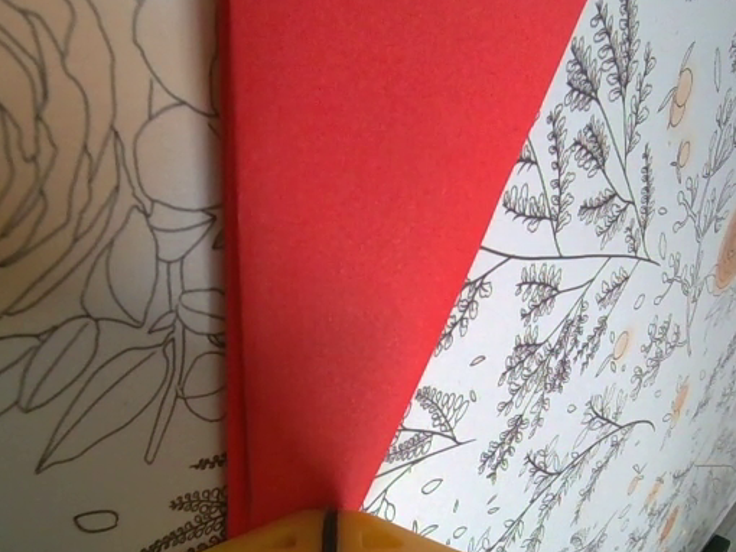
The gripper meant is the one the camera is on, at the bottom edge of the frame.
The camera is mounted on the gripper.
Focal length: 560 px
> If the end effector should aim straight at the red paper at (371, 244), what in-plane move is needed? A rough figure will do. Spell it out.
Right: zero inches, up: two inches
